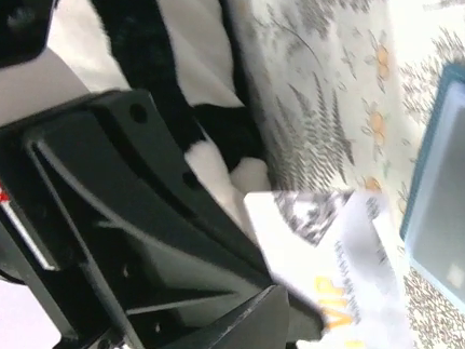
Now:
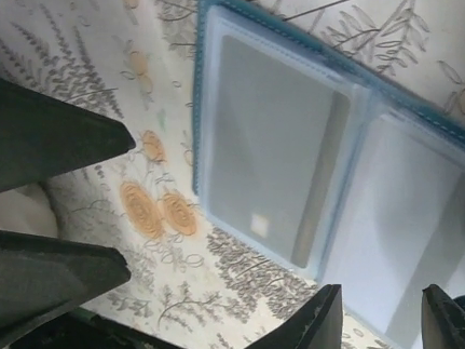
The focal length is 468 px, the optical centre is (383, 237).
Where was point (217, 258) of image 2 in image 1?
[407, 299]
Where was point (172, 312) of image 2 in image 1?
hidden
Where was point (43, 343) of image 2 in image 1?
hidden
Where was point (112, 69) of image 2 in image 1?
[355, 125]
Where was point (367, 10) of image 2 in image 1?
out of view
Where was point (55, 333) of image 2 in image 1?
hidden
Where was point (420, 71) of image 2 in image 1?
out of view
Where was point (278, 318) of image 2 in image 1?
out of view
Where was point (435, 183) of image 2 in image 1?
out of view
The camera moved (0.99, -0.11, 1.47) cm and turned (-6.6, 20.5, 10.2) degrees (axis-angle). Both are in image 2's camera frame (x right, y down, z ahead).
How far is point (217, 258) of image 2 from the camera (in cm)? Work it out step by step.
Match in image 1: (407, 299)
Lens distortion: small
Without the rotation = (407, 299) rotated by (6.6, -20.5, -10.2) degrees = (242, 256)
Parallax in x = 242 - 217 = 25 px
Pixels from centre = 242 - 383 = -141 px
Depth = (focal length * move right - pixels from centre * move ahead) / parallax = (468 * 0.99 - (-141) * 1.47) / 25 = (463.32 - (-207.27)) / 25 = 670.59 / 25 = 26.8 cm
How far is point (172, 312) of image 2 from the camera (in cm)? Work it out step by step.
Match in image 1: hidden, so can't triangulate
Depth ~ 33.2 cm
